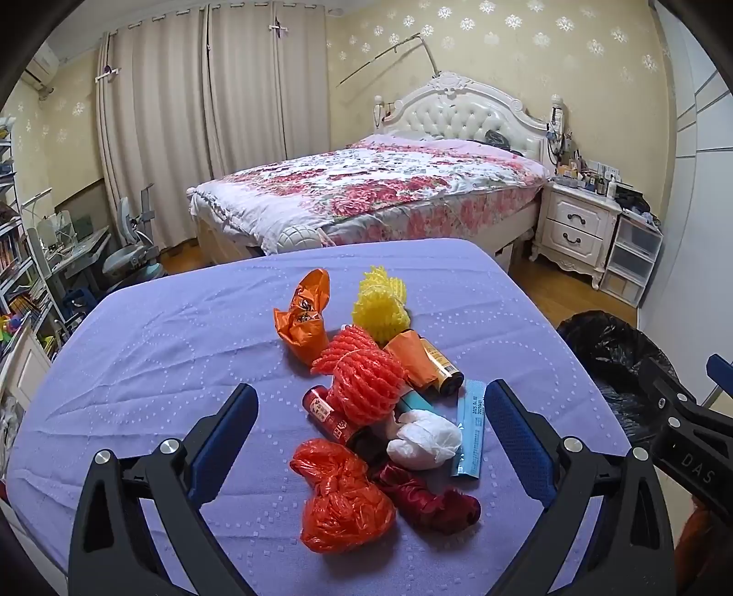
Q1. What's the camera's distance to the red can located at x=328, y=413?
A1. It's 185 millimetres away.

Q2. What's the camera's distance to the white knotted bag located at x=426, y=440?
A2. It's 147 millimetres away.

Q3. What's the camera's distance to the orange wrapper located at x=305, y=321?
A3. It's 242 millimetres away.

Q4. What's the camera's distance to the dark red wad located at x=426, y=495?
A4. It's 132 millimetres away.

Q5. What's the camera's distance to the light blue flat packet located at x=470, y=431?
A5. It's 177 millimetres away.

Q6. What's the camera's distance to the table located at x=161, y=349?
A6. It's 272 millimetres away.

